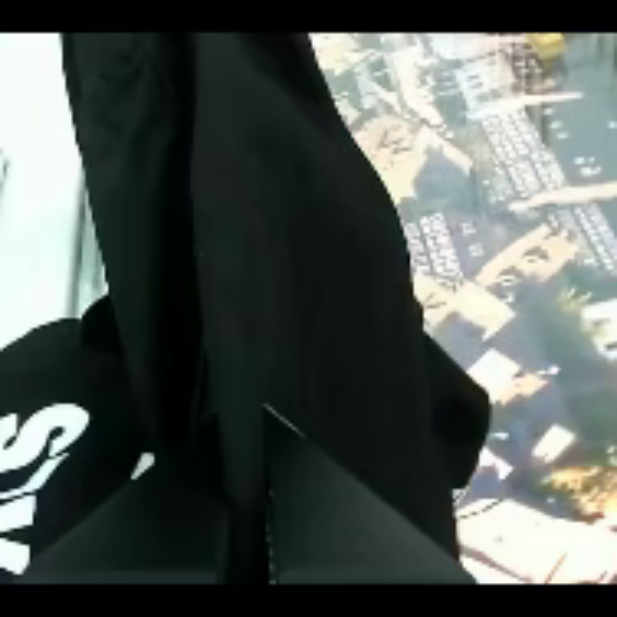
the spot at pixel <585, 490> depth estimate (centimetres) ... 40.0
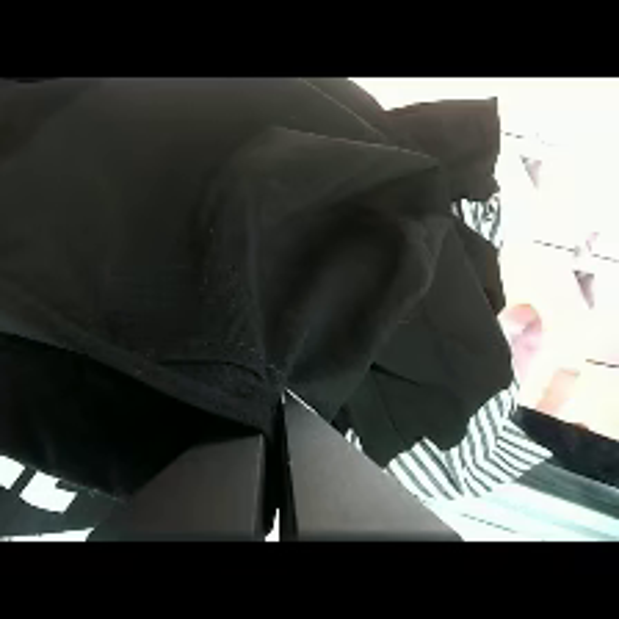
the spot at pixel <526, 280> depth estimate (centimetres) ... 44.2
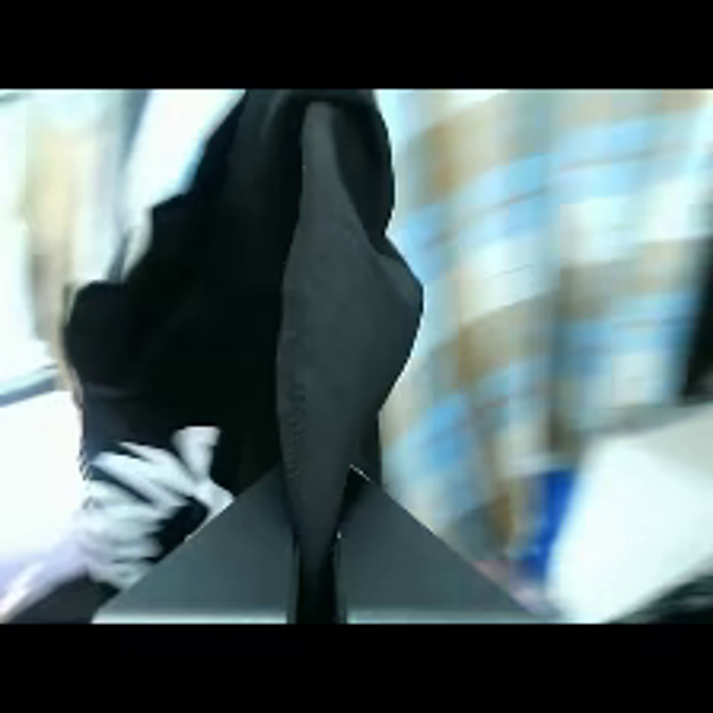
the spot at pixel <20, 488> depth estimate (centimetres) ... 88.5
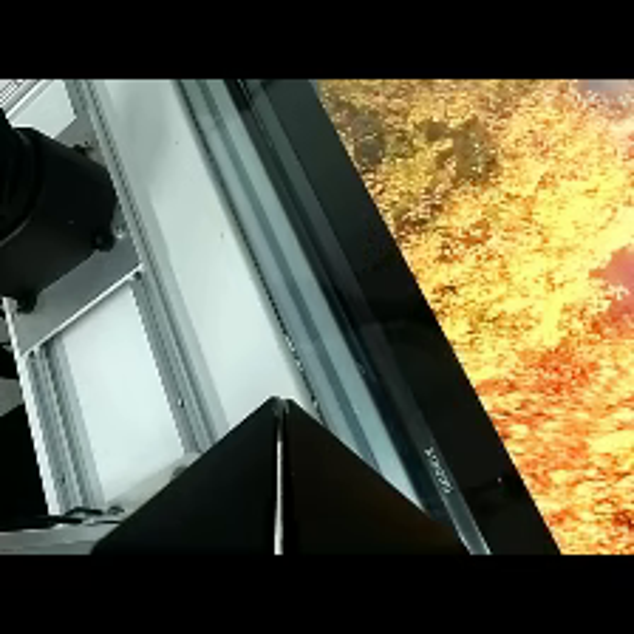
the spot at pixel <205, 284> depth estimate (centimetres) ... 47.4
